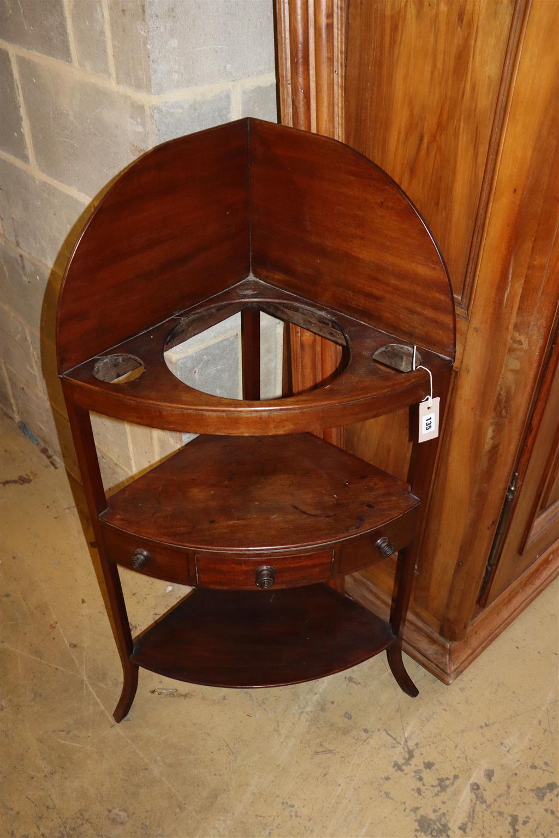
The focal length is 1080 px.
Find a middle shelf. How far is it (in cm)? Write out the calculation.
Location: (258, 511)
Endpoints: (100, 519), (416, 503)
Apparent size = √((416 − 100)² + (519 − 503)²) = 316 px
Physical size ≈ 55.8 cm
Depth = focal length × physical size / apparent size = 1080 × 55.8 / 316 = 190.7 cm
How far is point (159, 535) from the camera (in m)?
1.840
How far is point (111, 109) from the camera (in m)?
1.925
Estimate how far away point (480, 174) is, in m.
1.732
